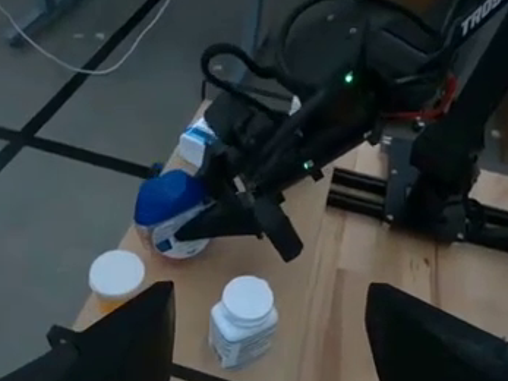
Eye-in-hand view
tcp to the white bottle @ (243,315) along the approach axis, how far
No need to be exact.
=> 0.21 m
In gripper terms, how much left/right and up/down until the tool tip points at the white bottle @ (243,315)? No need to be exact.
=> 0.01 m left, then 0.13 m down
